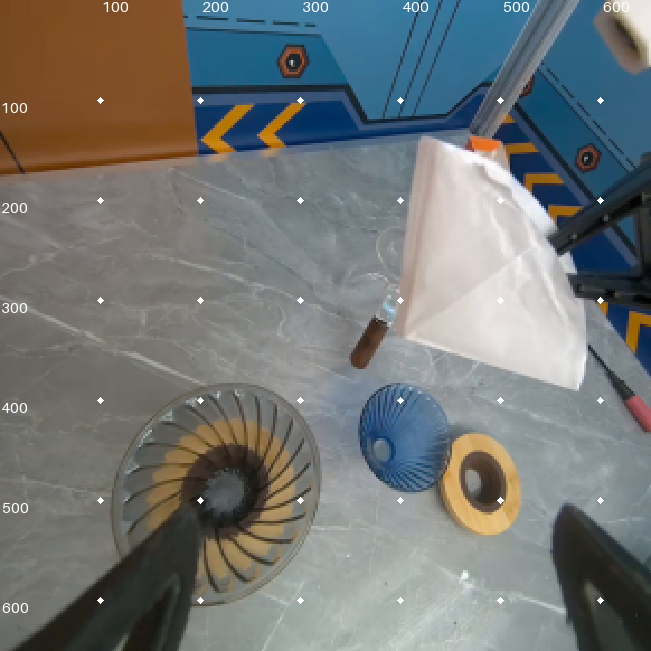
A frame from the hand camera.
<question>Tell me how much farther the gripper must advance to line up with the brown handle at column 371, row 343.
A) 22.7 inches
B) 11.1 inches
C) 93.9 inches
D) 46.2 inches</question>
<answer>B</answer>
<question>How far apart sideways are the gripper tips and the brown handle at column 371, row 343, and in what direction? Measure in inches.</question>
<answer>Left by 0.2 inches.</answer>
